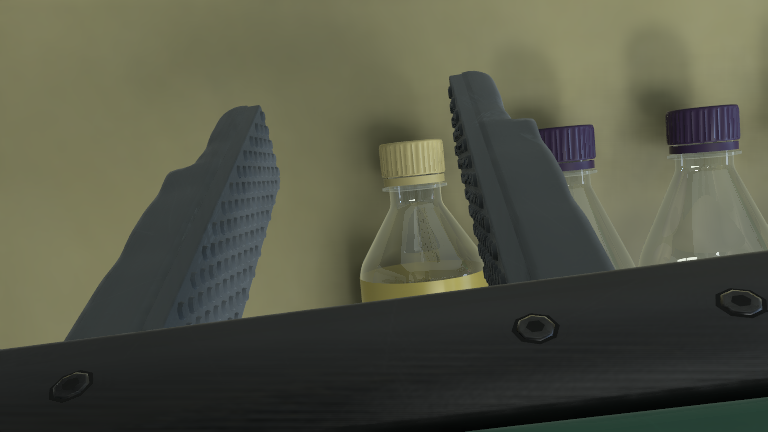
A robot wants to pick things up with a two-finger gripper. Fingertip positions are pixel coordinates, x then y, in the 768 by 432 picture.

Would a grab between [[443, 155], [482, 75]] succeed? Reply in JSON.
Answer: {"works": false, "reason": "finger_hits_object"}

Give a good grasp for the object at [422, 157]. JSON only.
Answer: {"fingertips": [[410, 121], [414, 206]]}

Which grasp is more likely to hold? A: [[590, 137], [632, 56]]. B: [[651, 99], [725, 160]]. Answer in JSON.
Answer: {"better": "B", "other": "misses"}

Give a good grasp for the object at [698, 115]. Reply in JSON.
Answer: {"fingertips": [[683, 87], [690, 175]]}

